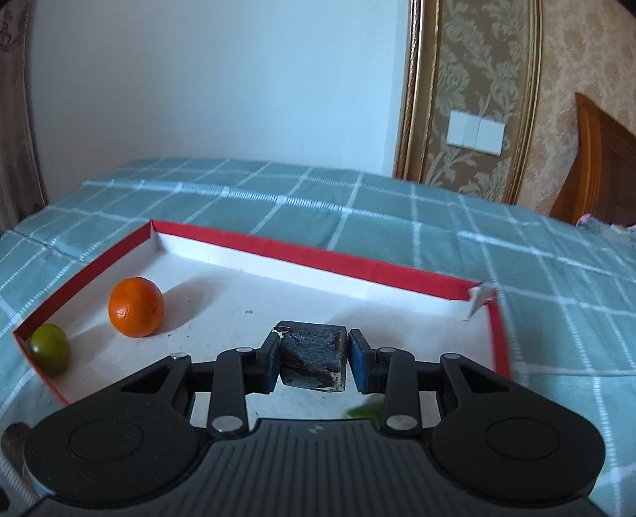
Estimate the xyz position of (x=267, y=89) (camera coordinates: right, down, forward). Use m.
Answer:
(-0.122, -0.453, 0.666)

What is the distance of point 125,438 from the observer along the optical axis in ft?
0.138

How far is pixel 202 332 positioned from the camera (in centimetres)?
19.9

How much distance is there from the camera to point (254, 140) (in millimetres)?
742

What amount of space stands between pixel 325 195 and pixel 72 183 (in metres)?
0.975

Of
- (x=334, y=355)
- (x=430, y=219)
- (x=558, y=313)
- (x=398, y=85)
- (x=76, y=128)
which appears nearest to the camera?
(x=334, y=355)

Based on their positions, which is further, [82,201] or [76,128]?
[76,128]

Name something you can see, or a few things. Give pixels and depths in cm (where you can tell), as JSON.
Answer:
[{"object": "red box", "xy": [301, 255], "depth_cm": 23.8}, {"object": "green fruit", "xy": [49, 347]}]

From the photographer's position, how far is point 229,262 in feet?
0.848

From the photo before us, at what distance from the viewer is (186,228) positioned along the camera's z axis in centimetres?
26.4

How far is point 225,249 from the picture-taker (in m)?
0.257

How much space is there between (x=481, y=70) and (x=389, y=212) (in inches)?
21.47

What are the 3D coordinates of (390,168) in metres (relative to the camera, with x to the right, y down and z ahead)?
(0.191, -0.245, 0.710)

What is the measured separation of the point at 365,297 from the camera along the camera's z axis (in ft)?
0.763

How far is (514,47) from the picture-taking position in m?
0.487

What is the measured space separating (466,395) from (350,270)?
0.560 feet

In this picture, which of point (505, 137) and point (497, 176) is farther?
point (497, 176)

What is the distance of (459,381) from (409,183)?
0.464 meters
